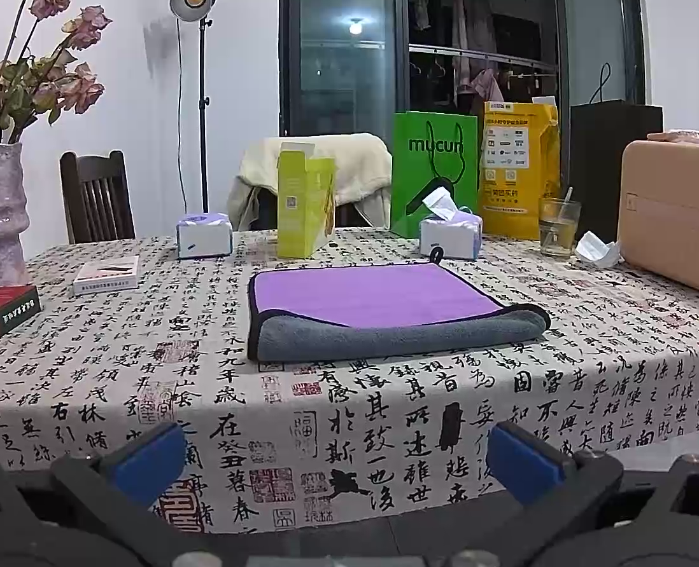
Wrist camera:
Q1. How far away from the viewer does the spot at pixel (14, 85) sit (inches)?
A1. 19.9 inches

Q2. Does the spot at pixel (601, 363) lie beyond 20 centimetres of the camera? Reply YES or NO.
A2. YES

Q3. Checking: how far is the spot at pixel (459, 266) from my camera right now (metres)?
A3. 0.762 metres

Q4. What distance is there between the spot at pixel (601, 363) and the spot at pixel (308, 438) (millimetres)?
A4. 278 millimetres

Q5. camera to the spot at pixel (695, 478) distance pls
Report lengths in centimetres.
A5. 7.1 centimetres

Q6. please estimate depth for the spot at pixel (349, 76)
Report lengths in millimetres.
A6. 2414 millimetres

